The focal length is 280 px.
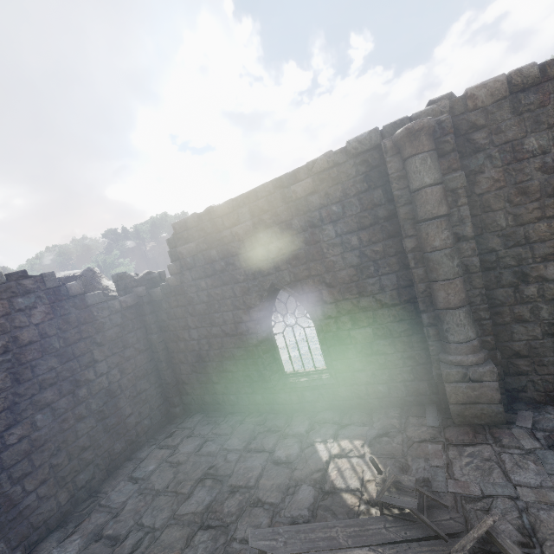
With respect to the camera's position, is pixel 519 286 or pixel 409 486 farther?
pixel 519 286

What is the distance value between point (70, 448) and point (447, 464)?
363 inches

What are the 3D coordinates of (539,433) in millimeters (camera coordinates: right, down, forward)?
(5239, 3116, 5523)

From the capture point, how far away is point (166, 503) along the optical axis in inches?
263

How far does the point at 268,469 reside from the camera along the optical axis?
269 inches

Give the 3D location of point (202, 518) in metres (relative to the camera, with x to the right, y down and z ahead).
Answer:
(-1.61, 5.24, 6.02)

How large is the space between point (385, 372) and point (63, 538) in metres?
8.71

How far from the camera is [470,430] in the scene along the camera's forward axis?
6.05m

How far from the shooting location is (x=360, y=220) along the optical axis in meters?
6.82

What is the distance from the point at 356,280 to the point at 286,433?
15.7 feet

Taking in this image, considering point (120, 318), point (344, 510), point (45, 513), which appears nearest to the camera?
point (344, 510)

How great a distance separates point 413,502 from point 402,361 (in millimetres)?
3335

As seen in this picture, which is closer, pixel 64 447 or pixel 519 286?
pixel 519 286

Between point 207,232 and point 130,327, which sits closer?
point 207,232

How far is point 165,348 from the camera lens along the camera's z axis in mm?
10406

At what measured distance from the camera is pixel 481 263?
19.9ft

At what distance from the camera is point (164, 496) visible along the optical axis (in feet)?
22.7

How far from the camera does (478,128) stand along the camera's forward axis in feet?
18.3

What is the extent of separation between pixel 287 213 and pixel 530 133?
5158mm

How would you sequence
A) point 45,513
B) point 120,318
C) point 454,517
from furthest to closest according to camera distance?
point 120,318 → point 45,513 → point 454,517

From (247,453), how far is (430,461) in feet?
14.9

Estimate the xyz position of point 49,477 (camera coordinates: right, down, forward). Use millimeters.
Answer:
(-5729, 5053, 6984)

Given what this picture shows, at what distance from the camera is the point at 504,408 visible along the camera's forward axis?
6258mm
